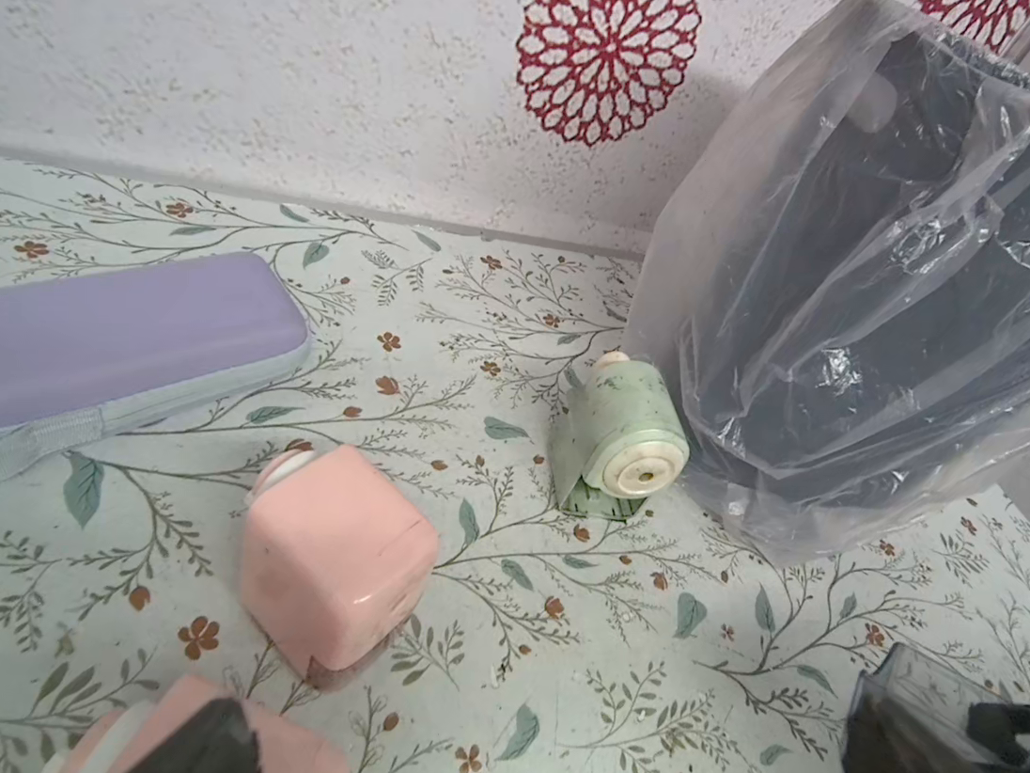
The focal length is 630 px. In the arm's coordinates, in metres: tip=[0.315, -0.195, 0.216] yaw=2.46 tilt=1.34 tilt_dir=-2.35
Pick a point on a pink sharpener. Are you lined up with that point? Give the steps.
Pink sharpener: pixel (337, 543)
Where the gripper would land if lowered straight down: below the picture
Gap right in the picture ~ -0.042 m
Gap up in the picture ~ 0.102 m
Picture right, in the arm's axes = (cos(yaw), sin(yaw)) = (cos(2.46), sin(2.46)) = (-0.777, 0.630)
Picture up, in the arm's axes = (-sin(yaw), cos(yaw)) = (-0.630, -0.777)
Move = gap right * picture right + gap up * picture up = -0.042 * (-0.777, 0.630) + 0.102 * (-0.630, -0.777) = (-0.032, -0.106) m
Target = tip + move = (0.315, -0.195) + (-0.032, -0.106) = (0.283, -0.301) m
Length of the move = sqrt((-0.032)**2 + (-0.106)**2) = 0.111 m
Lined up (within 0.02 m)? 0.111 >= 0.02, so no
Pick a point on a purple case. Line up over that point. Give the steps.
Purple case: pixel (55, 362)
Where the gripper would land if lowered straight down: below the picture
Gap right in the picture ~ -0.181 m
Gap up in the picture ~ 0.178 m
Picture right, in the arm's axes = (cos(yaw), sin(yaw)) = (cos(2.46), sin(2.46)) = (-0.777, 0.630)
Picture up, in the arm's axes = (-sin(yaw), cos(yaw)) = (-0.630, -0.777)
Move = gap right * picture right + gap up * picture up = -0.181 * (-0.777, 0.630) + 0.178 * (-0.630, -0.777) = (0.028, -0.252) m
Target = tip + move = (0.315, -0.195) + (0.028, -0.252) = (0.343, -0.447) m
Length of the move = sqrt(0.028**2 + (-0.252)**2) = 0.254 m
Lined up before moving (within 0.02 m)? 0.254 >= 0.02, so no
